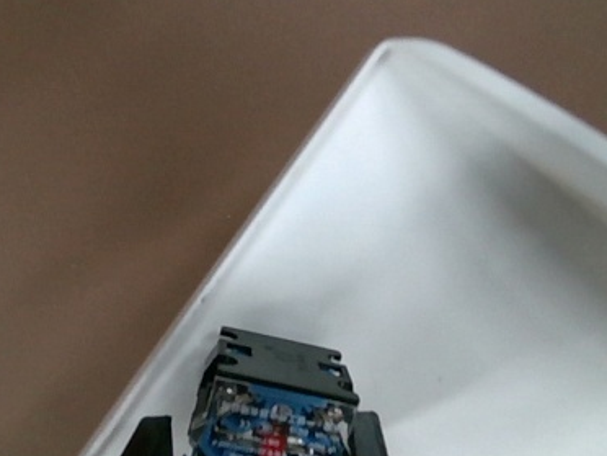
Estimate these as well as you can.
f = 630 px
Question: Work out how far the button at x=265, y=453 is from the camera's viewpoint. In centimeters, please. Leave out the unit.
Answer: 14.6

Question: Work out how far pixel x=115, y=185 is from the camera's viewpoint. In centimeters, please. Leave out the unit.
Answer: 36.4

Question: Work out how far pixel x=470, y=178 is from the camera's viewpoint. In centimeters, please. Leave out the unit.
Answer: 22.2

